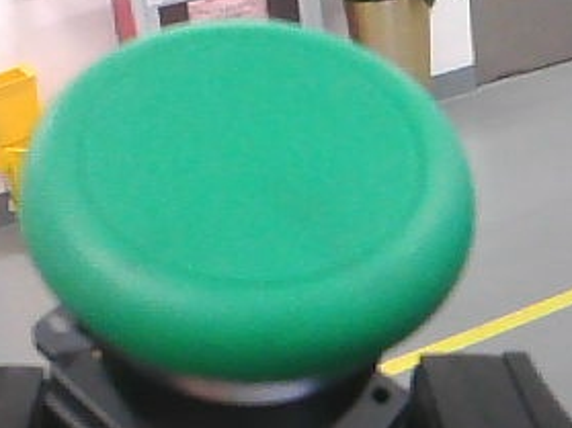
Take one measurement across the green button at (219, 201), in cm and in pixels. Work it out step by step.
Real size ≈ 4.2 cm
Edges: (25, 201), (472, 201)
Apparent size = 472 - 25 = 447 px
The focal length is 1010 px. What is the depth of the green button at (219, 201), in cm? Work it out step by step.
Depth = focal length * real size / apparent size = 1010 * 4.2 / 447 = 9.5 cm
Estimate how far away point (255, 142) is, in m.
0.098
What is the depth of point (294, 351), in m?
0.086
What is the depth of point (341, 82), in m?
0.103
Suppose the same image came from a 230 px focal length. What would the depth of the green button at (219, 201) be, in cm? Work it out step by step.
Depth = focal length * real size / apparent size = 230 * 4.2 / 447 = 2.2 cm
